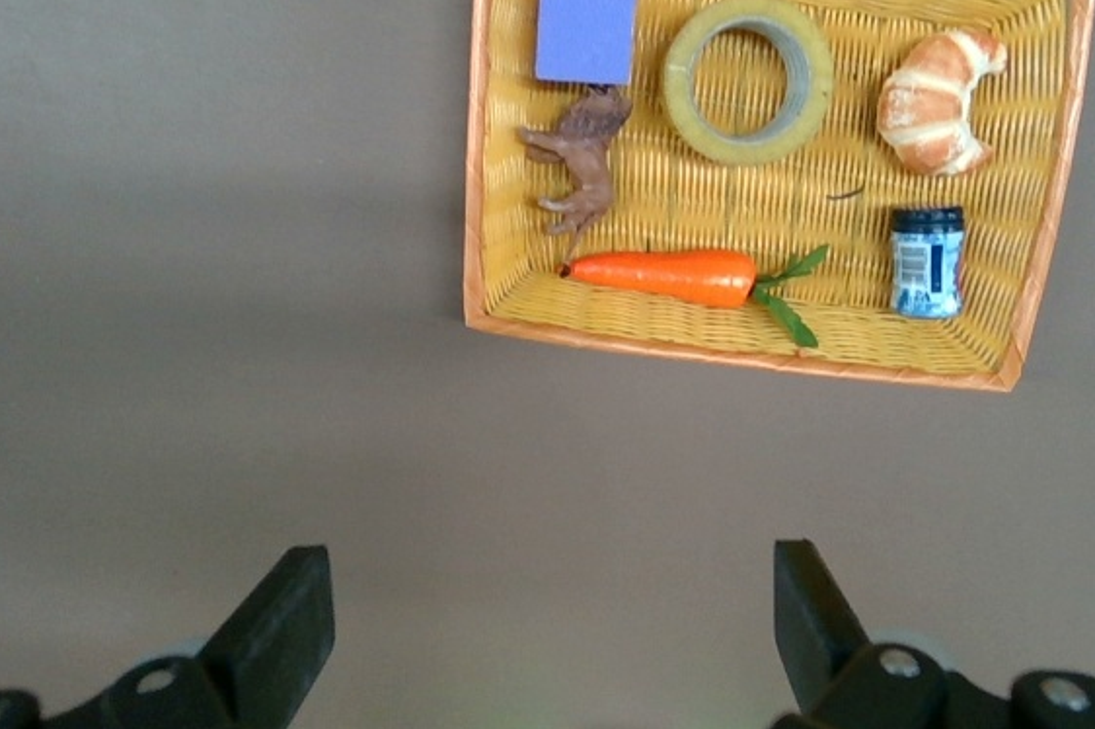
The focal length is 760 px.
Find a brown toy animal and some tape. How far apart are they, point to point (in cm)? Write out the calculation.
Brown toy animal: pixel (585, 131), depth ~ 51.0 cm
Tape: pixel (776, 18), depth ~ 47.7 cm
Offset in the image plane ~ 13.9 cm
Depth offset = 51.0 - 47.7 = 3.3 cm
Straight-line distance = sqrt(offset in the image plane**2 + depth offset**2) = sqrt(13.9**2 + 3.3**2) = 14.3 cm
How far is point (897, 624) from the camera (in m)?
0.625
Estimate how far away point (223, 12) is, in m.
0.523
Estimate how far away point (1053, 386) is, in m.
0.580
